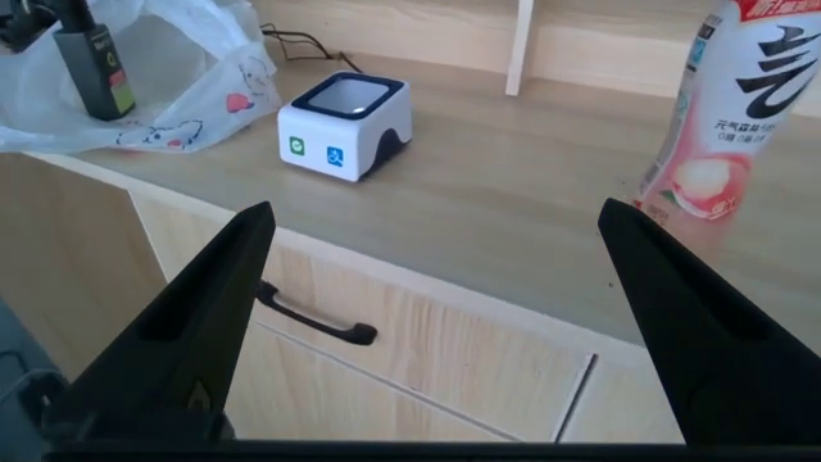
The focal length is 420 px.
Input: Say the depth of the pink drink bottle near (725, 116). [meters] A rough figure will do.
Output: 0.25 meters
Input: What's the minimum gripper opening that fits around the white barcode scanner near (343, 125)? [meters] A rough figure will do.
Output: 0.14 meters
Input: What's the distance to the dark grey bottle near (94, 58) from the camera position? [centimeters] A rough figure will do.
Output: 46 centimeters
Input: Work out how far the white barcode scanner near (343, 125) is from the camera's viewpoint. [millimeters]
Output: 371 millimeters
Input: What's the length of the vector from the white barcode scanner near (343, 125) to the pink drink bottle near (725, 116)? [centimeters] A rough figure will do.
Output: 28 centimeters
